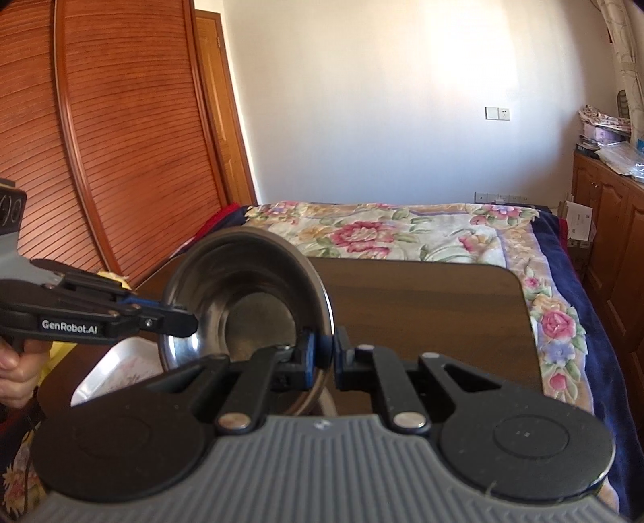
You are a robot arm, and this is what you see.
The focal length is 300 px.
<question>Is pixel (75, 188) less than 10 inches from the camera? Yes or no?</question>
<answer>no</answer>
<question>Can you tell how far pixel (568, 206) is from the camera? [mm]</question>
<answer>1319</answer>
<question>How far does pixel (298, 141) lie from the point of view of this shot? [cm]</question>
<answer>204.3</answer>
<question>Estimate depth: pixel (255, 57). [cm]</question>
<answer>178.7</answer>
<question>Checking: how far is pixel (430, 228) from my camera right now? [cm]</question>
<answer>111.8</answer>
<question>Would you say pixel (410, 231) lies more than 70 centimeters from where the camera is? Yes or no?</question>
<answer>yes</answer>
